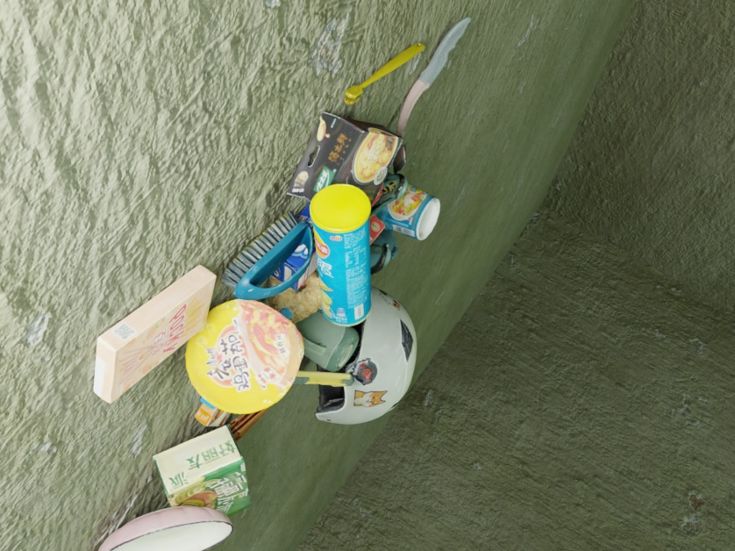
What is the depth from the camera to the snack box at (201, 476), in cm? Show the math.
Edges: (165, 494), (244, 462)
Actual size parallel to the image plane ~ 12.7 cm
Apparent size = sqrt((244 - 165)**2 + (494 - 462)**2) = 85 px
Focal length ~ 800 px
Distance from the camera = focal length * actual size / apparent size = 800 * 12.7 / 85 = 119.5 cm
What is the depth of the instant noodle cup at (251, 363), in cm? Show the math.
Edges: (184, 354), (304, 354)
Actual size parallel to the image plane ~ 15.0 cm
Apparent size = 304 - 184 = 120 px
Distance from the camera = focal length * actual size / apparent size = 800 * 15.0 / 120 = 100.0 cm
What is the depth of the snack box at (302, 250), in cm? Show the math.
Edges: (264, 285), (384, 225)
Actual size parallel to the image plane ~ 18.3 cm
Apparent size = sqrt((384 - 264)**2 + (285 - 225)**2) = 134 px
Distance from the camera = focal length * actual size / apparent size = 800 * 18.3 / 134 = 109.3 cm
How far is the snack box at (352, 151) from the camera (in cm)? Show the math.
Edges: (299, 161), (402, 161)
Actual size parallel to the image plane ~ 12.9 cm
Apparent size = 402 - 299 = 103 px
Distance from the camera = focal length * actual size / apparent size = 800 * 12.9 / 103 = 100.2 cm
